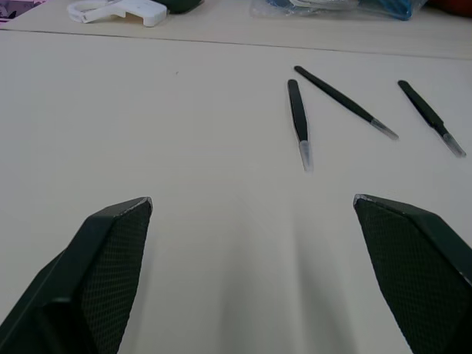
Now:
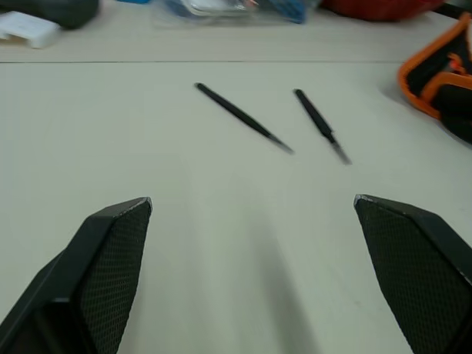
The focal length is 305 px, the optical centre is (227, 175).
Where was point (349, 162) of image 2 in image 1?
[463, 155]
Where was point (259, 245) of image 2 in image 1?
hidden
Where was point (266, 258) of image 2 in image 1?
hidden
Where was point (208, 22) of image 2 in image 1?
[306, 14]
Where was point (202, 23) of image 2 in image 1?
[300, 14]
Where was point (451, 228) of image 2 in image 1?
on the gripper
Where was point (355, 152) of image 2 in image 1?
[469, 147]
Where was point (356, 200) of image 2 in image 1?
on the gripper
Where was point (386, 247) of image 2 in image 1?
on the gripper
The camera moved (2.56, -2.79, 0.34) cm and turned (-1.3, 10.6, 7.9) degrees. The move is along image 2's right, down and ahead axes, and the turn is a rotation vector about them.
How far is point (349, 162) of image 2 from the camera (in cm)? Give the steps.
Match in image 1: (463, 155)
Lens distortion: small
With the camera's turn undone = (463, 155) rotated by (1.3, -10.6, -7.9) degrees = (379, 125)
Disparity in y = 125 - 162 = -37 px
Pixels from centre = 125 - 175 = -50 px
Depth = (focal length * move down - pixels from centre * move ahead) / disparity = (305 * (-2.79) - (-50) * 0.34) / (-37) = (-850.95 - (-17)) / (-37) = -833.95 / (-37) = 22.5 cm
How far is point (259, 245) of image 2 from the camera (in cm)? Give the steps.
Match in image 1: hidden, so can't triangulate
Estimated depth ≈ 16.9 cm
